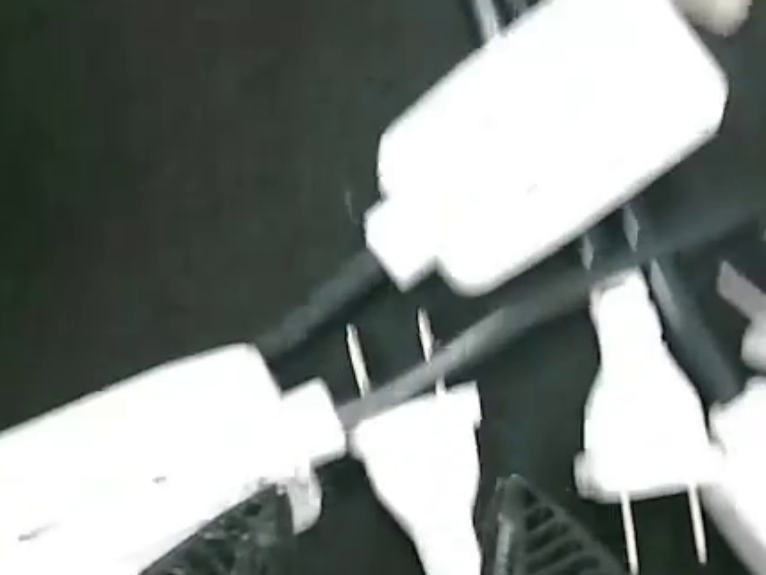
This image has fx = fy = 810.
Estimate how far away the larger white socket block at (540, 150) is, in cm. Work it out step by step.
Physical size ~ 3.1 cm
Endpoints: (472, 58), (593, 223)
Size in pixels = sqrt((593 - 472)**2 + (223 - 58)**2) = 205 px
Distance = focal length * physical size / size in pixels = 810 * 3.1 / 205 = 12.2 cm
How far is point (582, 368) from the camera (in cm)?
14.9
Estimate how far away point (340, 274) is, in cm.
14.5
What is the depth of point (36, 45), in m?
0.139
